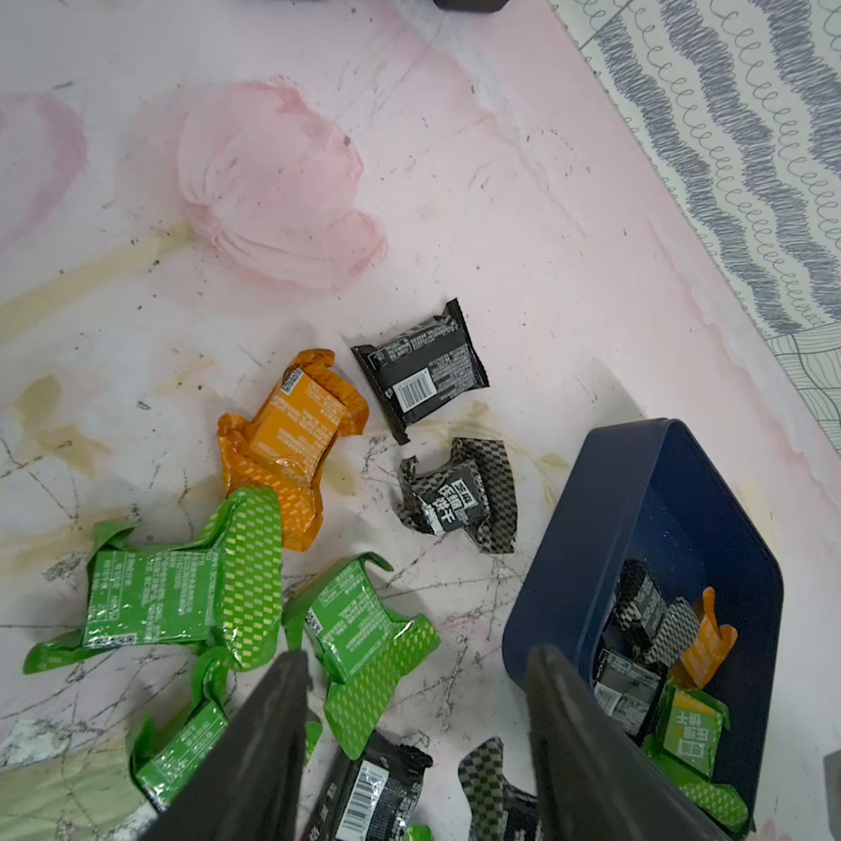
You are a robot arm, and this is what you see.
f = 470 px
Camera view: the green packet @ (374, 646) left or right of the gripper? left
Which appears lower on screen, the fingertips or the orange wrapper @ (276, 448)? the fingertips
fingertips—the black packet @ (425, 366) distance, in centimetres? 18.1
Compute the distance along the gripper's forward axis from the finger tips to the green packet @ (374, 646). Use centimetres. 8.5
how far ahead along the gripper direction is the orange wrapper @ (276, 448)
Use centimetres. 11.4
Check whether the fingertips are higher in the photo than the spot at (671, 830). yes
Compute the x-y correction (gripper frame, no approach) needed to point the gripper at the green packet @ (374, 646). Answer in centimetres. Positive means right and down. [-2.0, 10.1]
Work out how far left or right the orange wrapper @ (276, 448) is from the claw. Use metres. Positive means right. -0.062
